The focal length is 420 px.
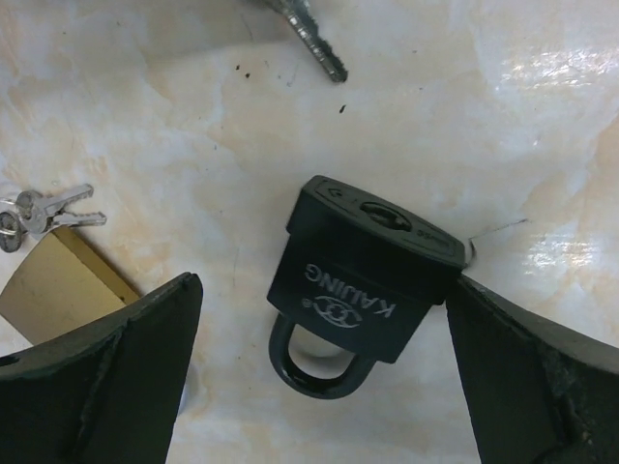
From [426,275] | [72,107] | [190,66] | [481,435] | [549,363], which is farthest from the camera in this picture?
[72,107]

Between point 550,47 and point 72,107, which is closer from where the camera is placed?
point 550,47

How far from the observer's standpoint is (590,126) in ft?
0.402

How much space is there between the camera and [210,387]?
207mm

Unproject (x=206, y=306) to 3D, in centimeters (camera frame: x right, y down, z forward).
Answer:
(-4.6, 3.4, 19.0)

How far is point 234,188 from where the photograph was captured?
165mm

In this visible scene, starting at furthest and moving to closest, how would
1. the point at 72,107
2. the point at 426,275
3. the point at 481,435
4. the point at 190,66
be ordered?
the point at 72,107, the point at 190,66, the point at 426,275, the point at 481,435

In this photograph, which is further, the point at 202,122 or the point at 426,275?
the point at 202,122

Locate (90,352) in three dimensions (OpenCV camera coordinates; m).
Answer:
(-0.041, 0.023, 0.079)

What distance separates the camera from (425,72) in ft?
0.430

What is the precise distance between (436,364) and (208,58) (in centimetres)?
14.6

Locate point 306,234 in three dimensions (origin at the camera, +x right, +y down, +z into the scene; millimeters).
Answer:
(-1, 1, 134)

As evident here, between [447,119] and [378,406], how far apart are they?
0.406ft

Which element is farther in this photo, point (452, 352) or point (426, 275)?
point (452, 352)

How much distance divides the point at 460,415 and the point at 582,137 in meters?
0.117

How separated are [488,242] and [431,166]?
0.110 feet

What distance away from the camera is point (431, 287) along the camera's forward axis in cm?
13.0

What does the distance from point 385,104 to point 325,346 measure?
0.101m

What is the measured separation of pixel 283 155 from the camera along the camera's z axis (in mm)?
154

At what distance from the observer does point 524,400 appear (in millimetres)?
83

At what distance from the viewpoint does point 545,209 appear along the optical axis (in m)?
0.134

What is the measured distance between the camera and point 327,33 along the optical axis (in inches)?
5.33

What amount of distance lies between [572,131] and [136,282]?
0.184 m
